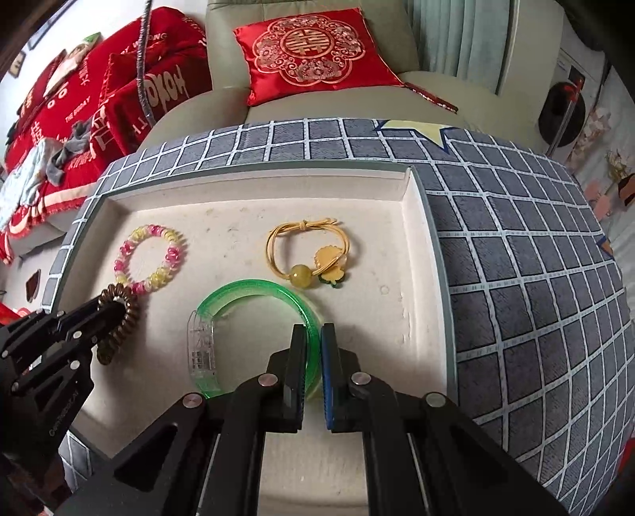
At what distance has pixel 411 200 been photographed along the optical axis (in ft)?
0.483

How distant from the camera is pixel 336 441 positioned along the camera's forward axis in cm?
10.3

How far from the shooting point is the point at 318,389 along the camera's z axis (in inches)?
4.60

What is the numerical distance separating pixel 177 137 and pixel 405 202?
0.453m

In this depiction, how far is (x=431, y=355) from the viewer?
10.7cm

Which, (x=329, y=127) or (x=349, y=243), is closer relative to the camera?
(x=349, y=243)

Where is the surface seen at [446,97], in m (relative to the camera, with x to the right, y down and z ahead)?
(0.342, -0.438, 0.428)

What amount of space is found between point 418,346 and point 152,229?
21.6 centimetres

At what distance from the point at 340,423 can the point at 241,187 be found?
165 mm

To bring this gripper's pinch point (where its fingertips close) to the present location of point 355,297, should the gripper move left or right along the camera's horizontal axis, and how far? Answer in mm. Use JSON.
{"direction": "right", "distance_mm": 25}

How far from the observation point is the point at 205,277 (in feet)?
0.501

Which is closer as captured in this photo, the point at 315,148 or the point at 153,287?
the point at 153,287

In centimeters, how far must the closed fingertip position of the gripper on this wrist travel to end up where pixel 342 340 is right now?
1.6

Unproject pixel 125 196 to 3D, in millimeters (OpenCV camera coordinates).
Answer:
(-182, -73, 180)

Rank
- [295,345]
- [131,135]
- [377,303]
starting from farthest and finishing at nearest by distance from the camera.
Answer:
[131,135] → [377,303] → [295,345]

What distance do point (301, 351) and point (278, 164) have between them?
0.126m

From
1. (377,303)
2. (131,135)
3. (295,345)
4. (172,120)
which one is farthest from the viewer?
(131,135)

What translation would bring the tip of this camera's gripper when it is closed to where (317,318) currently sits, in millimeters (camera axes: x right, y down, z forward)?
(2, -10, 6)

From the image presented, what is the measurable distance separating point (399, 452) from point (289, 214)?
157 mm

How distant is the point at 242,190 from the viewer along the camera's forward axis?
0.571 ft

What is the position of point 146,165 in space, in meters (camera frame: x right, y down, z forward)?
(-0.219, -0.141, 0.249)

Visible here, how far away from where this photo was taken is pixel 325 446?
0.102 m

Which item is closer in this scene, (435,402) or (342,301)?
(435,402)

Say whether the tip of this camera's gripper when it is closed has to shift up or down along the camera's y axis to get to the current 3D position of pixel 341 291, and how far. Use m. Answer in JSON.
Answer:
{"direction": "up", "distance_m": 0.025}

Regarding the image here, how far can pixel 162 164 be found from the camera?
0.242 m

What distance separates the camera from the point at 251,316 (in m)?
0.138

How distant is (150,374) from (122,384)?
0.105ft
